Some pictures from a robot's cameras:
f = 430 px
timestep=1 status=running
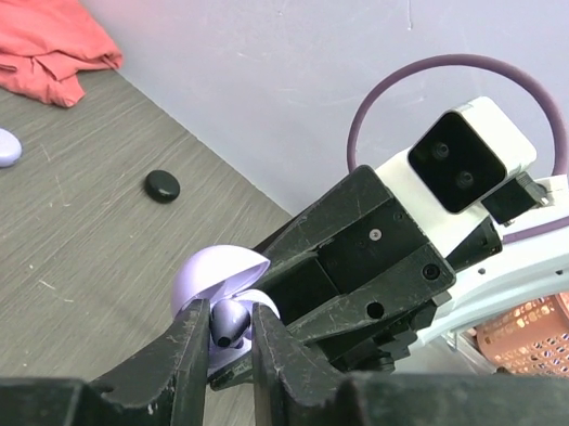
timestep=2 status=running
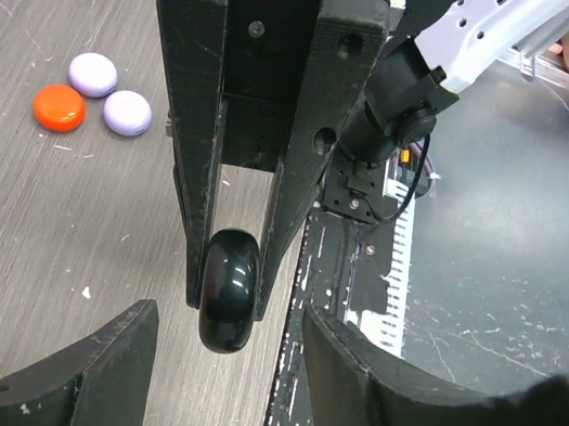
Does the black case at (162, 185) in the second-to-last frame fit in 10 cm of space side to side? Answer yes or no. Yes.
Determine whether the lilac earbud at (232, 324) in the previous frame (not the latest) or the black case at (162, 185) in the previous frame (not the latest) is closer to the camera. Closer: the lilac earbud
